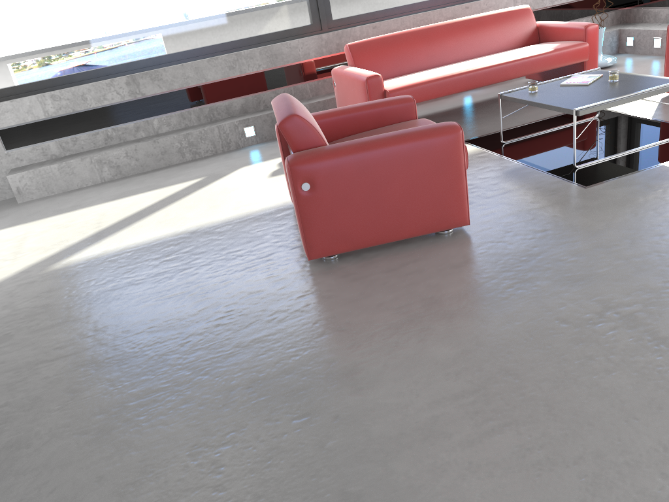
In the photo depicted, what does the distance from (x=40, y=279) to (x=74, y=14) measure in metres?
3.28

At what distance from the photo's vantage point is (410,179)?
3352mm

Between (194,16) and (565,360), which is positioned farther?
(194,16)

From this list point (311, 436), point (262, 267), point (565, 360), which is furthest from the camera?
point (262, 267)

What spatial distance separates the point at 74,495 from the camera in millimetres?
2135

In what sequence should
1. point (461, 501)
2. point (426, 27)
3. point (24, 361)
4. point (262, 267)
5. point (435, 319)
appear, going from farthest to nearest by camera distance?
point (426, 27) → point (262, 267) → point (24, 361) → point (435, 319) → point (461, 501)

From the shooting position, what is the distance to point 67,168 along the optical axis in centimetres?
600

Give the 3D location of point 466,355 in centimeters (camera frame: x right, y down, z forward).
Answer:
(57, 45, 248)

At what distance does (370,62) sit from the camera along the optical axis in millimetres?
6063

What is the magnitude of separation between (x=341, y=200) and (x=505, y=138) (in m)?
2.44

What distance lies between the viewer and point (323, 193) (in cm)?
331

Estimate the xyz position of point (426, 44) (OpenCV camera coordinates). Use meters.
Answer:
(0.98, -2.21, 6.20)

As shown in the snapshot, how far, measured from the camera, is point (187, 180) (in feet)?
18.6

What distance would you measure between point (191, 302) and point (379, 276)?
1096 mm

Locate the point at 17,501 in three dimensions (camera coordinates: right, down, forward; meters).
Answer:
(-1.18, 0.93, 2.16)

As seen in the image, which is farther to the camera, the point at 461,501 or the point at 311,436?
the point at 311,436

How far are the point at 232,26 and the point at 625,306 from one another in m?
5.32

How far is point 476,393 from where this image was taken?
2.26 meters

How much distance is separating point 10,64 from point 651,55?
7352mm

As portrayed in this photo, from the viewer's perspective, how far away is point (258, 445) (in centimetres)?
221

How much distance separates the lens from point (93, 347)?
3.08 metres

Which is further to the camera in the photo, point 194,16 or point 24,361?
point 194,16

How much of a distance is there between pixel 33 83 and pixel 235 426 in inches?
203
